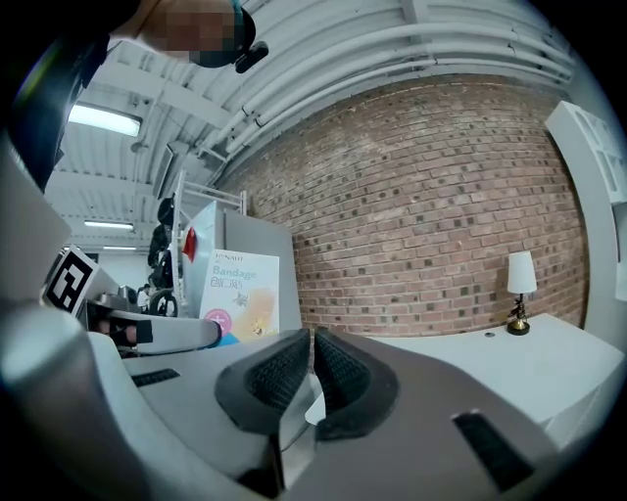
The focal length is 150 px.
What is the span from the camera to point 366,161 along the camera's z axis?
0.834 meters

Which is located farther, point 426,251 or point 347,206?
point 347,206

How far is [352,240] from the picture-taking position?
0.874 meters

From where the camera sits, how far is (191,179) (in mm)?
1574

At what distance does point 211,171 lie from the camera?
1541 millimetres

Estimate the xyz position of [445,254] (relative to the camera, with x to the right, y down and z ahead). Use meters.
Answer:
(0.676, 0.017, 0.622)

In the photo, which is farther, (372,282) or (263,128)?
(263,128)

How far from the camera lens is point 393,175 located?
2.485 feet

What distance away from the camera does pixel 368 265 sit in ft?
2.690

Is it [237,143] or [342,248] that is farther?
[237,143]

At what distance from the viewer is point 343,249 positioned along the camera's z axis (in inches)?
35.35

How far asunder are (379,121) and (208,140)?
5.479 feet

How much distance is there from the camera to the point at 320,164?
99.6 centimetres

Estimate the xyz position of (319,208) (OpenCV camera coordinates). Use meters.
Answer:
(0.035, -0.293, 0.987)

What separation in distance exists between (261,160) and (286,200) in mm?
654

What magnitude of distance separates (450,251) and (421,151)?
608mm

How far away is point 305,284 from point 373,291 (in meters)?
0.463
